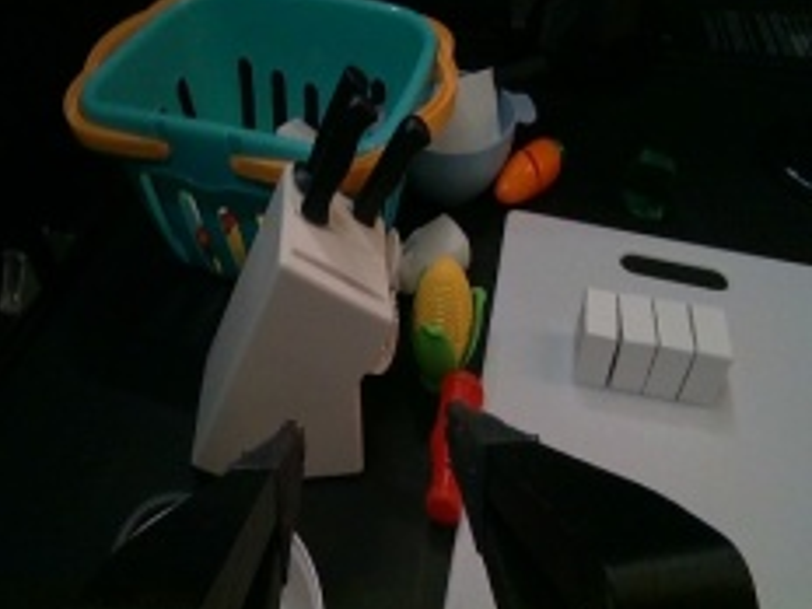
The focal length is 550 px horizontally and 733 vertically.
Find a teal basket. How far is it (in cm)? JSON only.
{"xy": [194, 89], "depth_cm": 48.6}
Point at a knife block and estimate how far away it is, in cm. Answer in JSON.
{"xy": [309, 313], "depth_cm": 27.4}
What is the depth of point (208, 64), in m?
0.488
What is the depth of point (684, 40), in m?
0.680
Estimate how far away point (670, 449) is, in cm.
34.9
